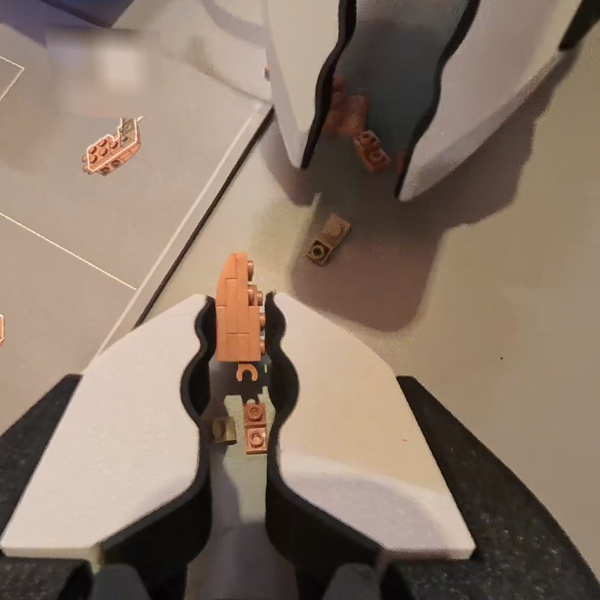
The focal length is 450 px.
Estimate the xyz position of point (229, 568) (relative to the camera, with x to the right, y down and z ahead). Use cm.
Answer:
(-2.4, 8.8, 13.7)

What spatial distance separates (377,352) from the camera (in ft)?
0.537

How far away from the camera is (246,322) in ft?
0.428

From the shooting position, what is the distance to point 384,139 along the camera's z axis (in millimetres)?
190

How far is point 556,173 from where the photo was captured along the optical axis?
0.622 feet

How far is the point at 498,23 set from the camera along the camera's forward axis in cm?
12.3

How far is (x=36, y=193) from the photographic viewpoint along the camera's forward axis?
17.1 cm

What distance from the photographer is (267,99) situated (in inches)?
7.62

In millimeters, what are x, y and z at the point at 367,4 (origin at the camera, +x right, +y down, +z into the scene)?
(26, -123, 210)

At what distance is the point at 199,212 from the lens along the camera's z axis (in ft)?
0.564

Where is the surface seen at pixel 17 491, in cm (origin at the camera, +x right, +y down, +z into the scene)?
(-4.4, 3.0, 6.2)

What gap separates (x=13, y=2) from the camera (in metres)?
0.201

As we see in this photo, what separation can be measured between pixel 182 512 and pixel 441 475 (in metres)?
0.042
